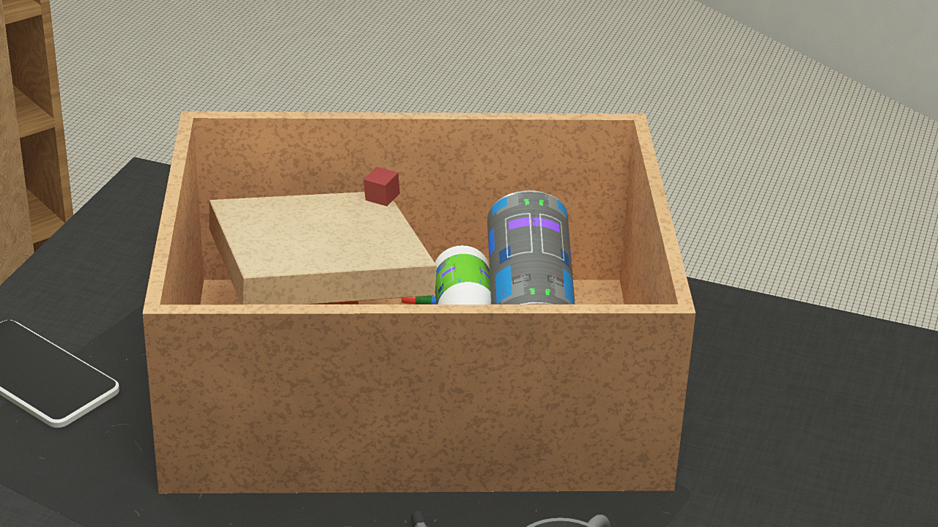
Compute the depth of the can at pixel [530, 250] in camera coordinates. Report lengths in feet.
approx. 4.6 feet
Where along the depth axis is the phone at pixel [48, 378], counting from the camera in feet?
approx. 4.9 feet
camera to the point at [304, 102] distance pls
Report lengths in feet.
approx. 12.6 feet
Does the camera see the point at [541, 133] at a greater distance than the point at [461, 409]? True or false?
true
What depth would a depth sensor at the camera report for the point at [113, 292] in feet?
approx. 5.3 feet
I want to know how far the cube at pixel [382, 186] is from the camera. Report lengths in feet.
approx. 5.0 feet
